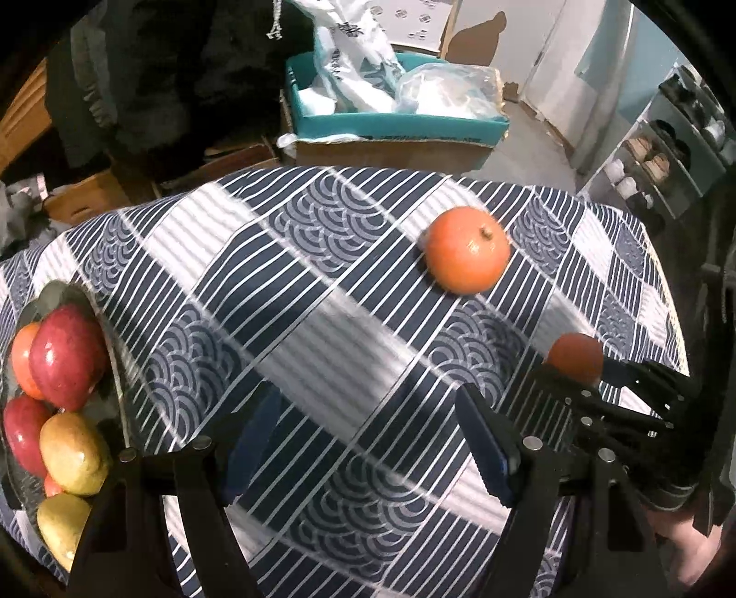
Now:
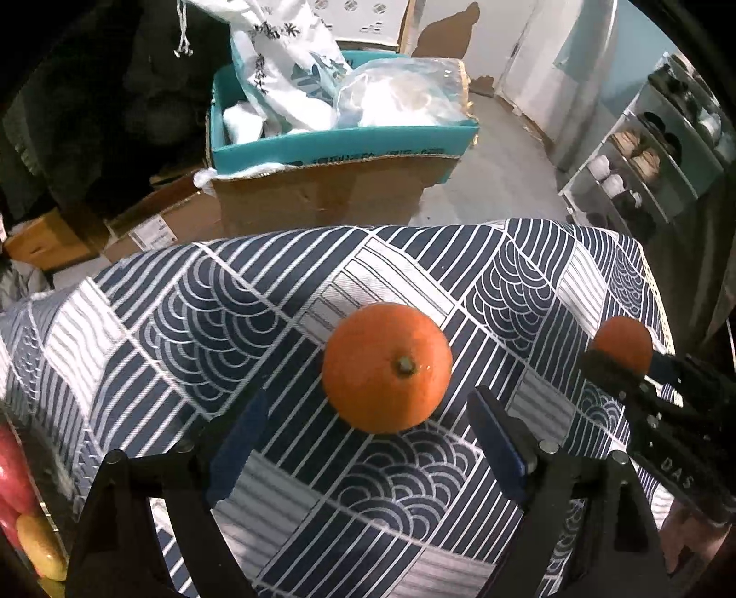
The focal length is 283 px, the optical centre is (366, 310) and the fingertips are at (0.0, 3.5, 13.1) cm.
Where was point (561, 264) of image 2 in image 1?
[575, 221]
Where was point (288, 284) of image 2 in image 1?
[394, 198]
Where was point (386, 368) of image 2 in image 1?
[476, 233]
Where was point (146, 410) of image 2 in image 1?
[269, 275]
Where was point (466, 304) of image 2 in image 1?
[509, 233]
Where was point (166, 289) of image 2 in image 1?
[295, 191]
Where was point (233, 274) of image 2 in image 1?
[352, 188]
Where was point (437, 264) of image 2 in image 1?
[490, 202]
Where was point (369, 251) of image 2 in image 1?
[446, 186]
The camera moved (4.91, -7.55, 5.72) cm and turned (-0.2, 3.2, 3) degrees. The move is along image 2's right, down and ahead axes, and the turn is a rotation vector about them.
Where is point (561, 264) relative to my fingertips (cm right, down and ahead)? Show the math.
Match in image 1: (575, 221)
Lens distortion: too large to triangulate
Estimated depth ≈ 20.7 cm
Right of the camera ≈ 17.5 cm
Down from the camera ≈ -4.1 cm
From the fingertips = (right, down, depth) - fingertips = (17.5, -4.1, 20.7) - (0.0, 3.5, 13.1) = (17.5, -7.6, 7.6) cm
Between the fingers? no
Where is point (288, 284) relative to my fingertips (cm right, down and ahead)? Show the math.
Match in image 1: (394, 198)
Lens distortion: too large to triangulate
Estimated depth ≈ 15.5 cm
Right of the camera = (x - centre x) * depth / focal length = (288 - 366) * 15.5 / 283 = -4.3 cm
Down from the camera = (y - centre y) * depth / focal length = (284 - 310) * 15.5 / 283 = -1.4 cm
From the fingertips = (right, down, depth) - fingertips = (-4.3, -1.4, 15.5) - (0.0, 3.5, 13.1) = (-4.3, -4.9, 2.4) cm
Between the fingers? no
